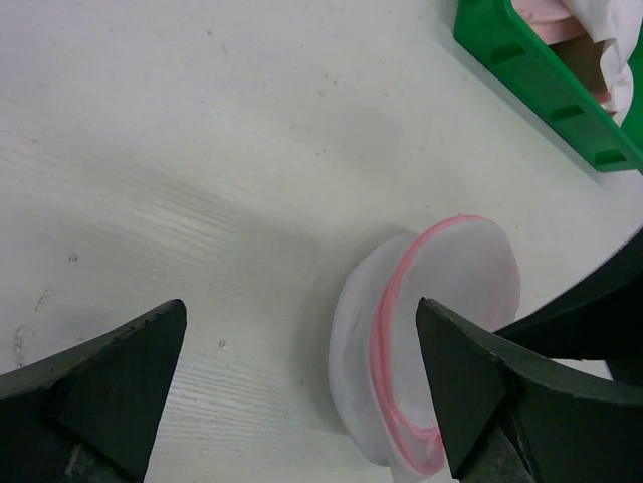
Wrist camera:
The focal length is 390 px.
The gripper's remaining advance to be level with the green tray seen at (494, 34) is 0.293 metres.
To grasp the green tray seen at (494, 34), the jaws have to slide right.
